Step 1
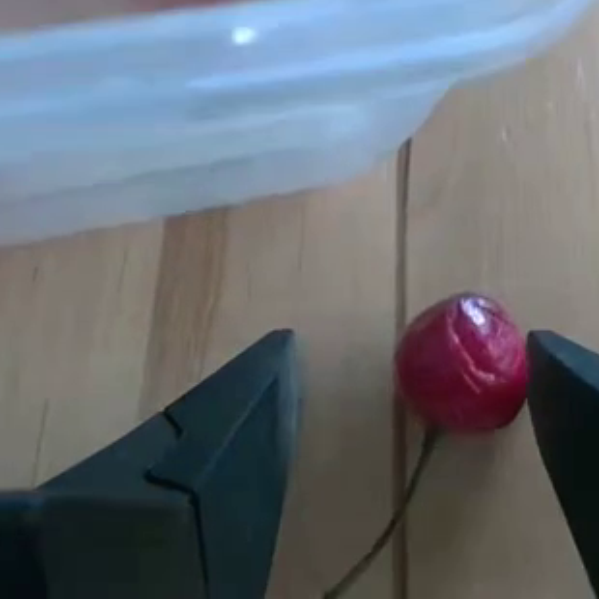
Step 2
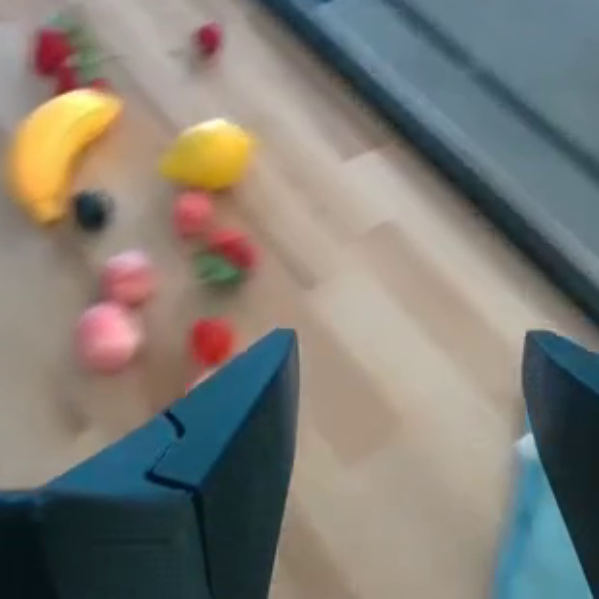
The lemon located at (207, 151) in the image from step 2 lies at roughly 38.5 centimetres from the camera.
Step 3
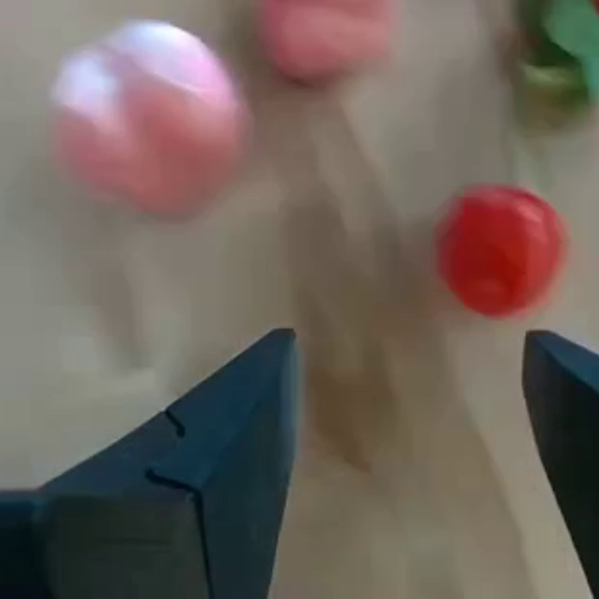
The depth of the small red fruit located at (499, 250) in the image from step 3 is 11.7 centimetres.
